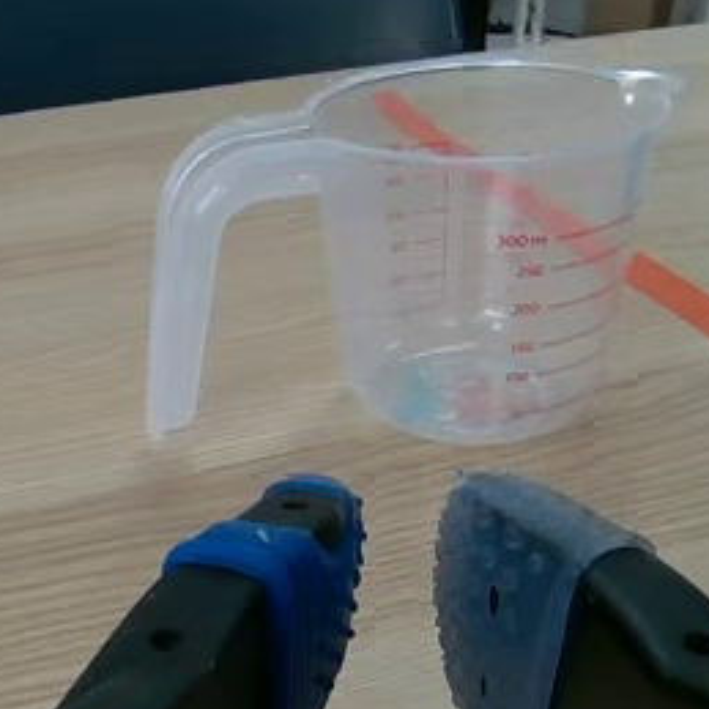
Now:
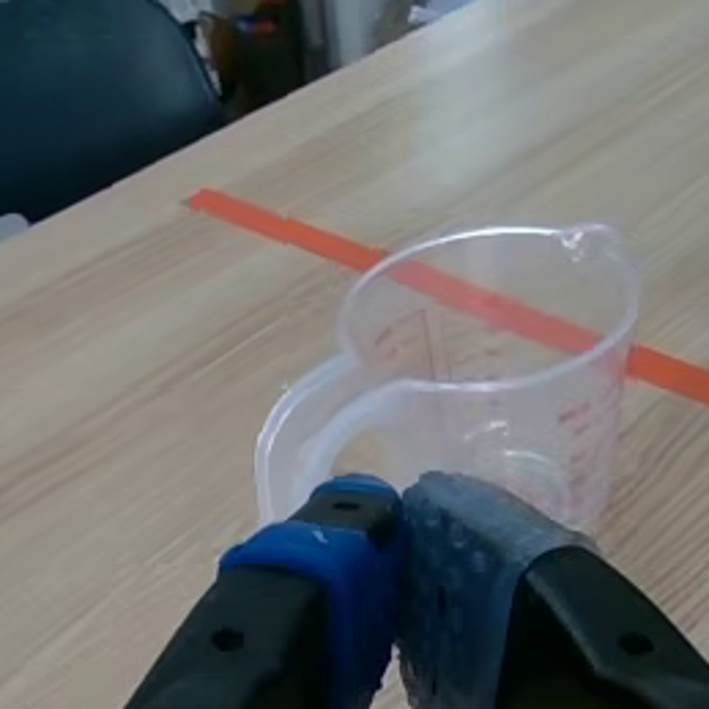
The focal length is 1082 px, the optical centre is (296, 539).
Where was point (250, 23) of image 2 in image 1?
hidden
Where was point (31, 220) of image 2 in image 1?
hidden
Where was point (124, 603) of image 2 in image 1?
[31, 371]
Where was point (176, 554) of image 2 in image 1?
[112, 349]
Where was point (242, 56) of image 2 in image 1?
hidden
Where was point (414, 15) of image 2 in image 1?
out of view
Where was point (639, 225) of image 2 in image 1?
out of view
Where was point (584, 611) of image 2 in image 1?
on the gripper
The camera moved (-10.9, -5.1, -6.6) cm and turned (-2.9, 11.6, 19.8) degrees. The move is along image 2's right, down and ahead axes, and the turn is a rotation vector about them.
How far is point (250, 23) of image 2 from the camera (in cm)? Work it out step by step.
Match in image 1: hidden, so can't triangulate
Depth ≈ 243.9 cm
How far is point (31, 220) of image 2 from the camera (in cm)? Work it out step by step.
Match in image 1: hidden, so can't triangulate
Depth ≈ 82.1 cm
